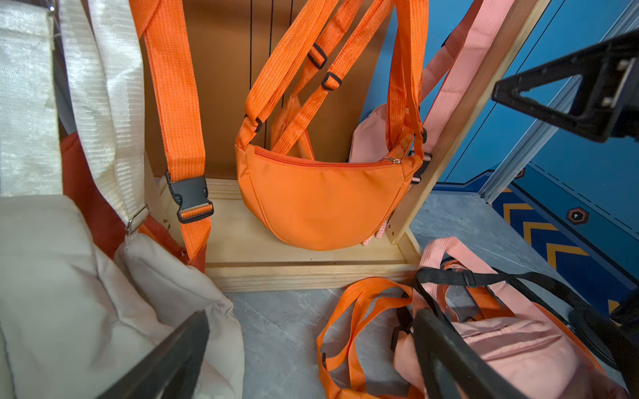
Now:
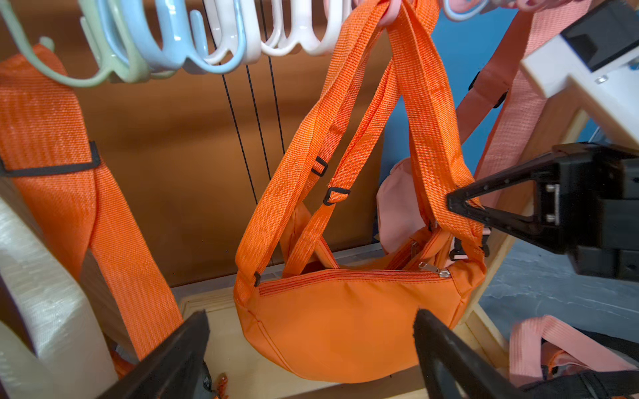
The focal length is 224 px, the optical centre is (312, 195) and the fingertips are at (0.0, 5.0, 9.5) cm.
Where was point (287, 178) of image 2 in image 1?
[294, 40]
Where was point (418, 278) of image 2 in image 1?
[377, 165]
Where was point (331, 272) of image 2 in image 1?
[310, 162]
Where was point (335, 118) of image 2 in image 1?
[340, 11]
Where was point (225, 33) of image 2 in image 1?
out of view
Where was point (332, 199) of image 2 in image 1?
[328, 83]
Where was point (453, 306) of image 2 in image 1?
[397, 187]
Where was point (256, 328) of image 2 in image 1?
[248, 178]
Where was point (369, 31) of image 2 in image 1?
out of view
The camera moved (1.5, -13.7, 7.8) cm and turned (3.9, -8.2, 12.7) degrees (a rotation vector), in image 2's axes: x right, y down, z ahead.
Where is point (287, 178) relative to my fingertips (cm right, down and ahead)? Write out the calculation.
In image 1: (294, 40)
Lens distortion: small, but non-square pixels can throw off triangulation
Depth by eye ≈ 19.3 cm
Right of the camera = (x − centre x) × depth ÷ focal length = (287 − 312) × 19.3 ÷ 224 = -2.2 cm
Down from the camera = (y − centre y) × depth ÷ focal length = (178 − 195) × 19.3 ÷ 224 = -1.5 cm
From the fingertips = (right, down, depth) − fingertips = (-2.2, -1.5, 19.3) − (0.0, 5.0, 9.5) = (-2.2, -6.5, 9.8) cm
Would the fingertips close on that exact spot? no
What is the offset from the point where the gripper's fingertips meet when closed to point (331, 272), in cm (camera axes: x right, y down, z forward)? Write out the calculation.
In image 1: (310, 162)
Lens distortion: small, but non-square pixels can throw off triangulation
Depth by eye ≈ 31.5 cm
Right of the camera ≈ 2.6 cm
Down from the camera ≈ 10.1 cm
From the fingertips = (right, down, depth) − fingertips = (2.6, 10.1, 31.5) − (0.0, 5.0, 9.5) = (2.6, 5.1, 22.0) cm
Would the fingertips close on that exact spot? no
